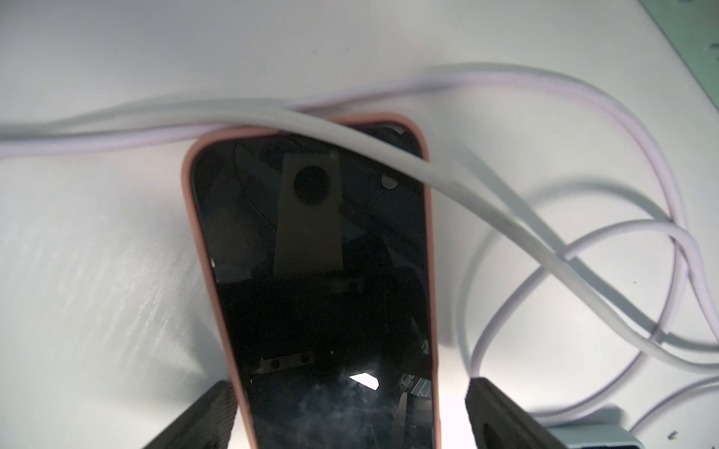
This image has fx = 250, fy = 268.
### Find the distance between point x=523, y=384 and the camera. In centimetres, please. Reply in plain English.
The photo places point x=523, y=384 at a depth of 11.9cm.

### what is distance of point x=614, y=234 to the camera
In centimetres, please. Reply in plain English.
Looking through the camera, point x=614, y=234 is about 10.9cm away.

### Find a white tabletop. Give the pixel, then the depth in centimetres.
x=97, y=233, 7.5cm

